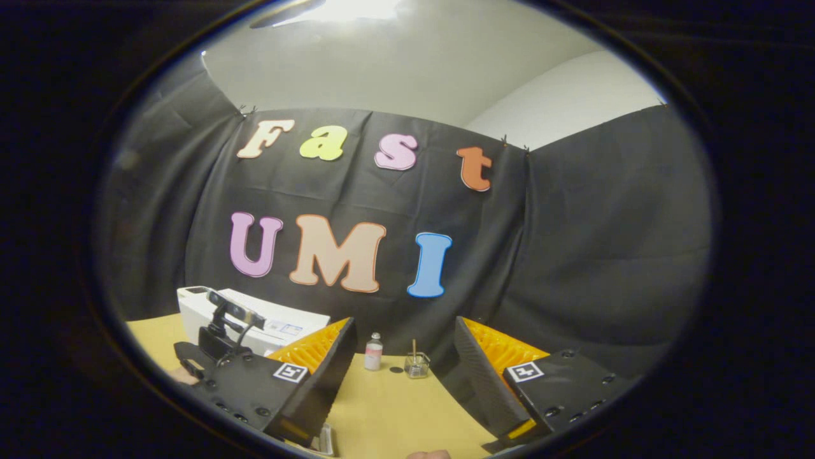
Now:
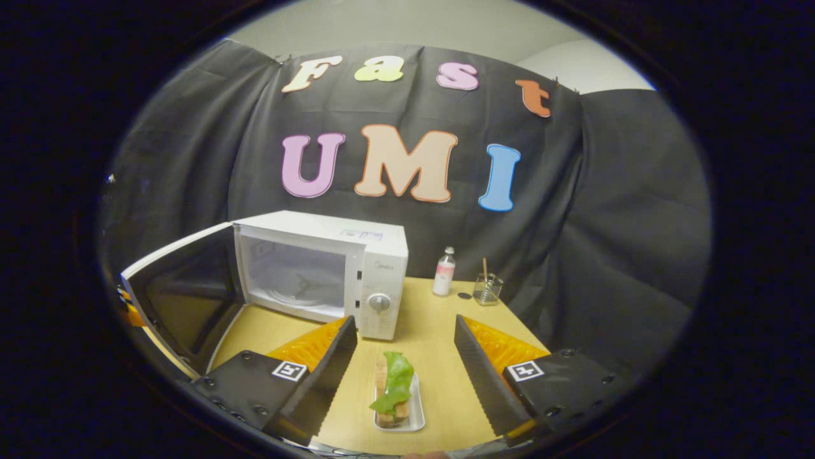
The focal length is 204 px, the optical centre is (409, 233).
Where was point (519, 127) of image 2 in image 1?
[453, 207]
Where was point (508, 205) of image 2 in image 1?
[438, 291]
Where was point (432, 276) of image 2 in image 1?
[363, 354]
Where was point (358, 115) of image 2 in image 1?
[296, 199]
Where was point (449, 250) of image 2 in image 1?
[376, 335]
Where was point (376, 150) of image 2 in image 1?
[308, 242]
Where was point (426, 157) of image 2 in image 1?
[355, 250]
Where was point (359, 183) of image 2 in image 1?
[293, 272]
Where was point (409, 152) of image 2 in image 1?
[338, 244]
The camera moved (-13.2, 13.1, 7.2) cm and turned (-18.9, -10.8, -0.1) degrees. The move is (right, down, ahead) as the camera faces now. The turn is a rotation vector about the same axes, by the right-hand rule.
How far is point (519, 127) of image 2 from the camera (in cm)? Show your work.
Same point in image 1: (453, 207)
Lens distortion: too large to triangulate
Depth by eye ≈ 71.7 cm
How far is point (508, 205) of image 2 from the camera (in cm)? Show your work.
Same point in image 1: (438, 291)
Lens distortion: too large to triangulate
Depth by eye ≈ 79.6 cm
